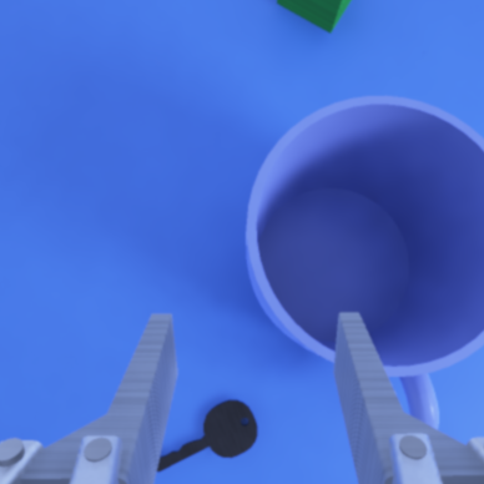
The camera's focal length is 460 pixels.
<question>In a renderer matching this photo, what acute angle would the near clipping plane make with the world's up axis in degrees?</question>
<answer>80 deg</answer>
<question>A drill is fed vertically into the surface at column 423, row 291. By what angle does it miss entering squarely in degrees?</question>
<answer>86 deg</answer>
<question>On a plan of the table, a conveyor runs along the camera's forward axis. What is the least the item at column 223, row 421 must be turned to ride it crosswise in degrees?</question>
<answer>25 deg</answer>
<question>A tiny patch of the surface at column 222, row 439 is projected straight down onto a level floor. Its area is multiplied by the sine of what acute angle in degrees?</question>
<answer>90 deg</answer>
